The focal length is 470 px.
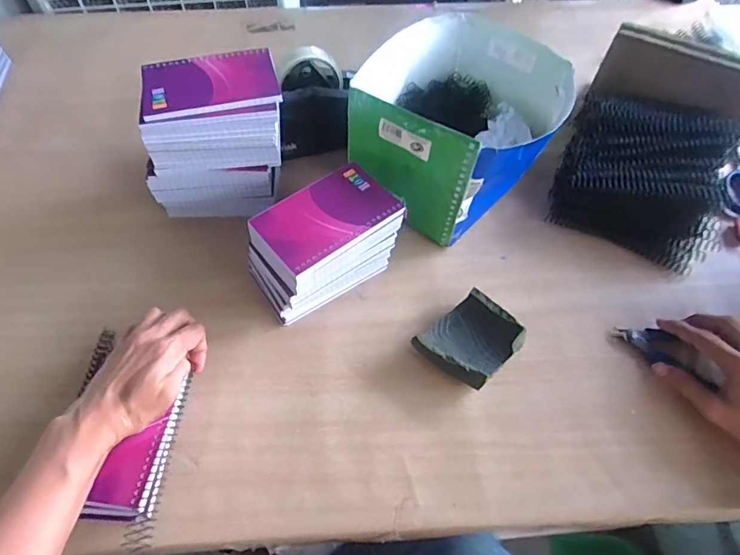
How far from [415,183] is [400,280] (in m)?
0.108

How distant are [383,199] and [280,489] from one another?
11.11 inches

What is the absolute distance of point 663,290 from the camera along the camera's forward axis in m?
0.541

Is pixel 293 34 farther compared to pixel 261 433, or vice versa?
pixel 293 34

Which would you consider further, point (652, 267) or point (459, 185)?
point (652, 267)

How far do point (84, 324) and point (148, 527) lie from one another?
23.9cm

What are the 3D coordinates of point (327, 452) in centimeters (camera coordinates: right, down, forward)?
(-3.9, 15.6, 41.9)

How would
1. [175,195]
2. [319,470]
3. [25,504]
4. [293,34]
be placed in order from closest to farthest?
1. [25,504]
2. [319,470]
3. [175,195]
4. [293,34]

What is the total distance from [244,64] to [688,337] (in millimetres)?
519

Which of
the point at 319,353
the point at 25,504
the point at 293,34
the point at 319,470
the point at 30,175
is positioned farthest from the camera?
the point at 293,34

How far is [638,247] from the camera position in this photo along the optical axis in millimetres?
562

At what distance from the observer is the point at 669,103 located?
0.620 m

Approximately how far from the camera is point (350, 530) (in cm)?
38.9

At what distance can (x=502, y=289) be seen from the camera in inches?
20.87

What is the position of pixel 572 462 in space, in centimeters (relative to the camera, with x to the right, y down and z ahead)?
(17.7, 16.2, 42.7)

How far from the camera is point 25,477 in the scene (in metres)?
0.317

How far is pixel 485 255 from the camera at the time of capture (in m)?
0.552

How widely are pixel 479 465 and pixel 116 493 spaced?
311 millimetres

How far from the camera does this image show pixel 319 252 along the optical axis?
42.2 cm

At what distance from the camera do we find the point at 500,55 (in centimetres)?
60.6

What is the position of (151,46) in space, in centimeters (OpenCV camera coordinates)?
(-36.7, -38.6, 75.1)

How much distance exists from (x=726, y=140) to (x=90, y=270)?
2.593 feet

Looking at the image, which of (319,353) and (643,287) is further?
(643,287)
